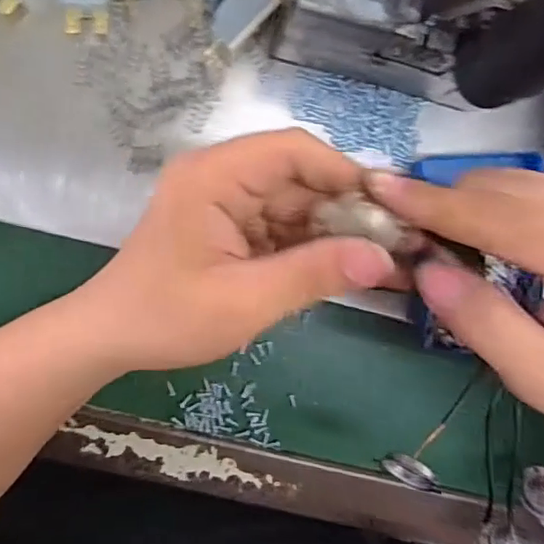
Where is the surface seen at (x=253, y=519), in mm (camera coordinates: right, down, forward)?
(-14, 172, 385)

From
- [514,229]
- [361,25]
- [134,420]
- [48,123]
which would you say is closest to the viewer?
[514,229]

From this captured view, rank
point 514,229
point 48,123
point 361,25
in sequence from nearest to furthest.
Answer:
point 514,229, point 361,25, point 48,123

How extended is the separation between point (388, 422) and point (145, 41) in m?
0.296

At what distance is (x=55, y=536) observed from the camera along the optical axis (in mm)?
303

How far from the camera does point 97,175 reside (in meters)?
0.302

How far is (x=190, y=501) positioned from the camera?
0.368 meters

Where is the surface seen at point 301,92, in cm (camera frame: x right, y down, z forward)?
(1.6, -10.4, 31.8)

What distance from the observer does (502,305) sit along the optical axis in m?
0.196

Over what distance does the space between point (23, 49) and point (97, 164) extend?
78 mm

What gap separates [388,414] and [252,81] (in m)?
0.244

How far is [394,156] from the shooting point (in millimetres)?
330

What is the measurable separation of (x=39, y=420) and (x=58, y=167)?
5.45 inches

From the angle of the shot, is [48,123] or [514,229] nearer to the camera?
[514,229]

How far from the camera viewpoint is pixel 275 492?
358mm

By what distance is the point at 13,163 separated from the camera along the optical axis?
297 mm

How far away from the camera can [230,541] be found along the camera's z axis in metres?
0.367

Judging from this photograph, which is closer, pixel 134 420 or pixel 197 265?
pixel 197 265

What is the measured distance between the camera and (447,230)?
19.2 cm

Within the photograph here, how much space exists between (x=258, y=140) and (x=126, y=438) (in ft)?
0.742

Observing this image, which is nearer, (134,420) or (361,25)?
(361,25)

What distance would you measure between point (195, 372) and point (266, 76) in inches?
7.26

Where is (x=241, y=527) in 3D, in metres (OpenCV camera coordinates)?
(-0.022, 0.174, 0.376)
